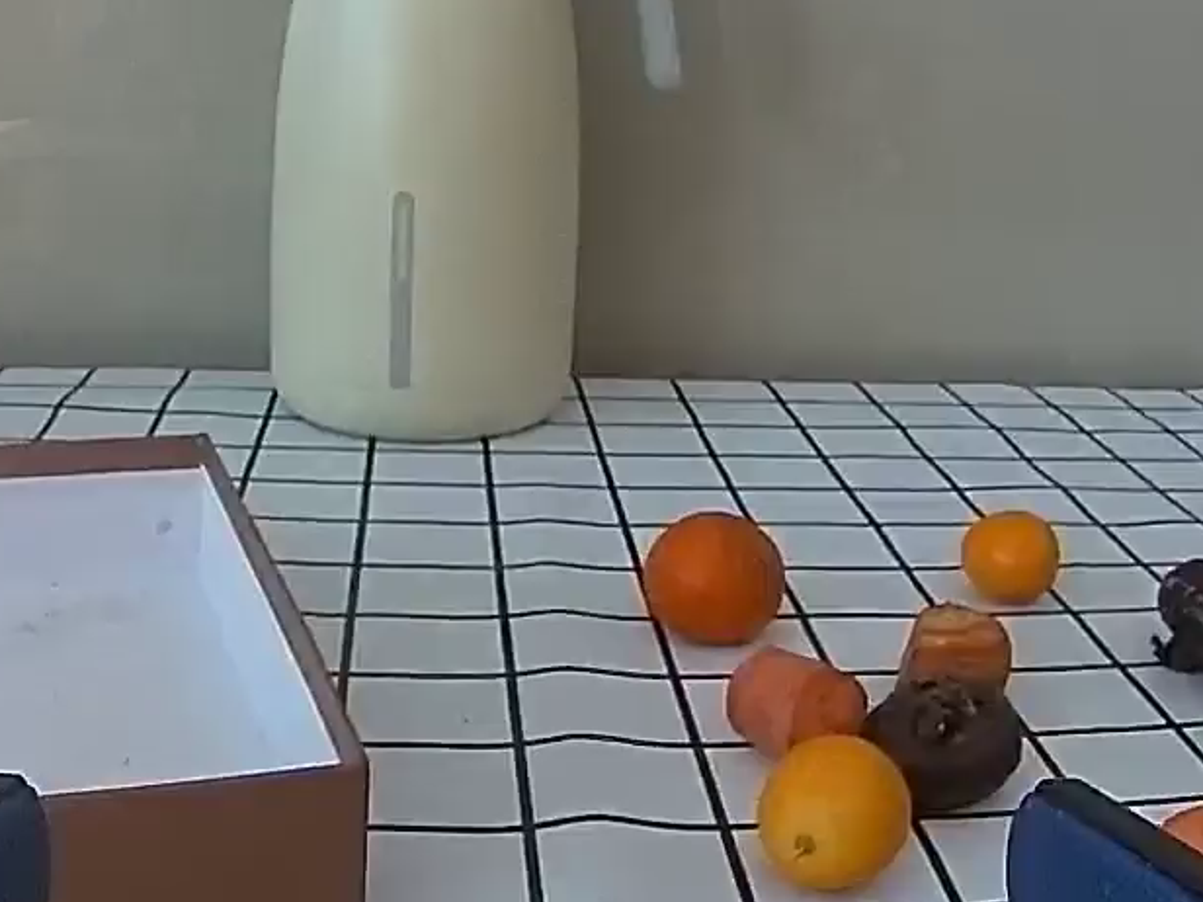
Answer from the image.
1. If the orange fruit at pixel x=832, y=813 is going to bump into the cream thermos jug by moving sideways, it has to move which way in the picture, right or left?
A) left
B) right
A
2. Suppose the lens faces south horizontally: is the orange fruit at pixel x=832, y=813 more to the west or east of the image centre?
A) west
B) east
A
3. If a lamp at the camera lit two equally pale objects, which would get less light, the orange fruit at pixel x=832, y=813 or the cream thermos jug?
A) the cream thermos jug
B) the orange fruit
A
4. Sorting by position in the frame with the lowest in the image listed first, which of the orange fruit at pixel x=832, y=813 or the cream thermos jug comes first?
A) the cream thermos jug
B) the orange fruit
B
5. Taking image rows numbered from the bottom, is the row of the cream thermos jug minus the row of the orange fruit at pixel x=832, y=813 positive or negative?
A) negative
B) positive
B
